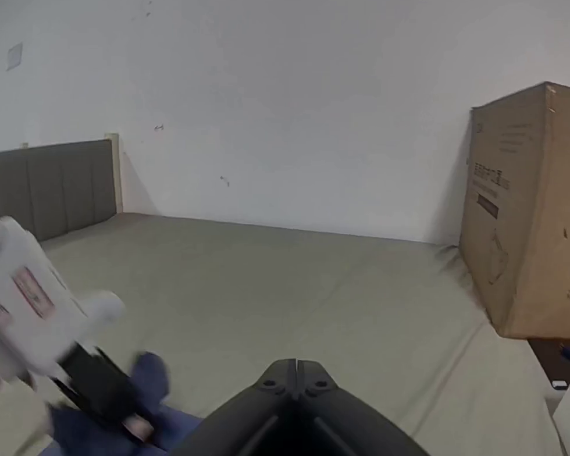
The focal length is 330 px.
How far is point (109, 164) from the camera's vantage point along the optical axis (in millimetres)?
1396

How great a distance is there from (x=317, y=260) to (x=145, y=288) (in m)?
0.478

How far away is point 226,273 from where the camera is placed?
2.801 feet

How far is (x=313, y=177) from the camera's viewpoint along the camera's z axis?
3.974 ft

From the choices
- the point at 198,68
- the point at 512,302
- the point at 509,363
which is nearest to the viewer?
the point at 509,363

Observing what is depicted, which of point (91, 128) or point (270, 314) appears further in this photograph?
point (91, 128)

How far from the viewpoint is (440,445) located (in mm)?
328

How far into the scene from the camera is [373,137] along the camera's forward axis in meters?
1.110

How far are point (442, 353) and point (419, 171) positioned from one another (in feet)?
2.427

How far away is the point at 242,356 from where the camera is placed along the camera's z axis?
52.2 centimetres

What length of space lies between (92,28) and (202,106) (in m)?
0.868

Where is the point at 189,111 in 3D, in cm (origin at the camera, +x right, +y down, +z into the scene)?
(-40.0, -48.7, 129.7)

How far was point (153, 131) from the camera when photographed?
1.372 meters

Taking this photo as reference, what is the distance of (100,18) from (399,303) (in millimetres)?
1850

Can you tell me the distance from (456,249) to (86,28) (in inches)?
80.17

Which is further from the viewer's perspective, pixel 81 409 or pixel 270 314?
pixel 270 314

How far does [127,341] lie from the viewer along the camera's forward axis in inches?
21.04

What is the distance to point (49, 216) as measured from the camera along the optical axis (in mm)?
1090

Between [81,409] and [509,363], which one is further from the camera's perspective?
[509,363]

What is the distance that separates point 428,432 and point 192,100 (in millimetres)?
1351

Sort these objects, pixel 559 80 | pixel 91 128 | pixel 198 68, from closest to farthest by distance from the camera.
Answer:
pixel 559 80, pixel 198 68, pixel 91 128

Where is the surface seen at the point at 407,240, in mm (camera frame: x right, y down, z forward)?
(445, 46, 1149)

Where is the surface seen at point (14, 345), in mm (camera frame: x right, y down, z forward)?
(-193, 83, 174)
